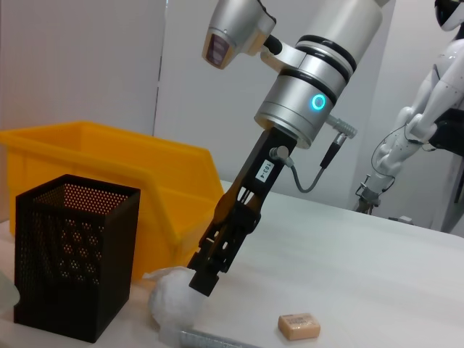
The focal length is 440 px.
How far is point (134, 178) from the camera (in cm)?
41.4
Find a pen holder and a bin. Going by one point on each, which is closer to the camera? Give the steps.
Pen holder: pixel (72, 254), depth ≈ 33.6 cm
Bin: pixel (109, 167), depth ≈ 42.1 cm
Depths: 33.6 < 42.1
Closer: pen holder
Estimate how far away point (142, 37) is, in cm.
77.3
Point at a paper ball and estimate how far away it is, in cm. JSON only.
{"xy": [172, 302], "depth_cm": 36.6}
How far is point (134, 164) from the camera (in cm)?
56.2
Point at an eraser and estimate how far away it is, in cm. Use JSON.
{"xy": [298, 325], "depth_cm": 39.2}
